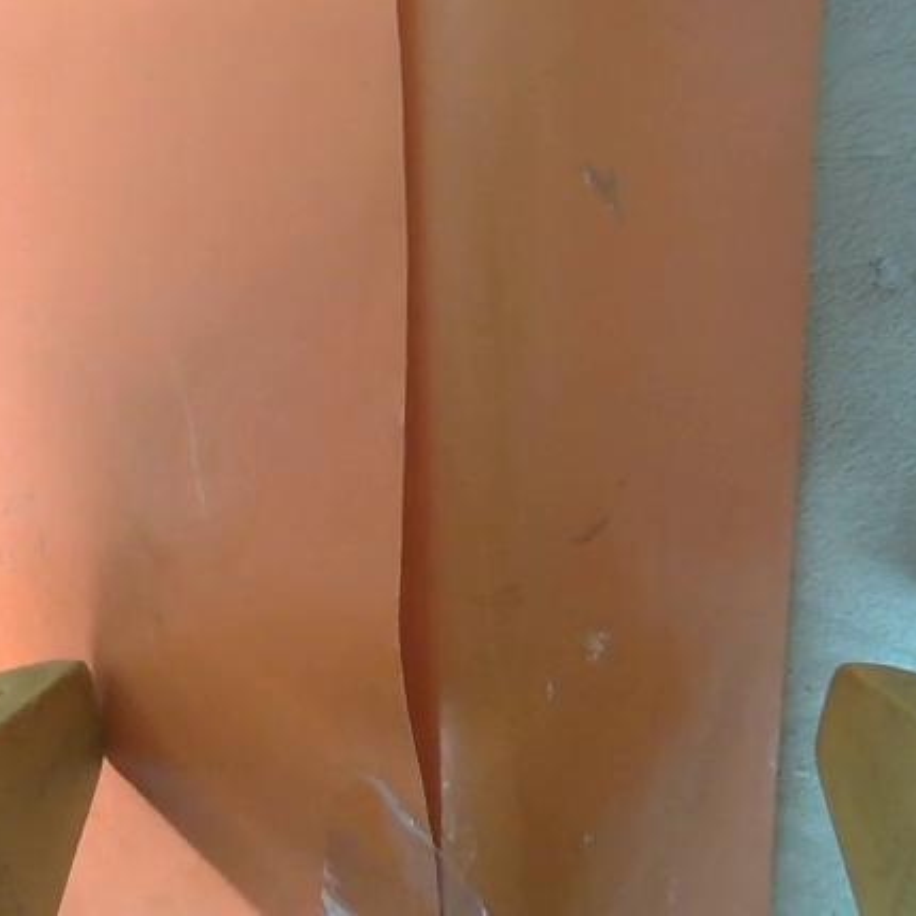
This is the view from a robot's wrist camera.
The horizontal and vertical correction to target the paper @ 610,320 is 1 cm to the right and 5 cm up.
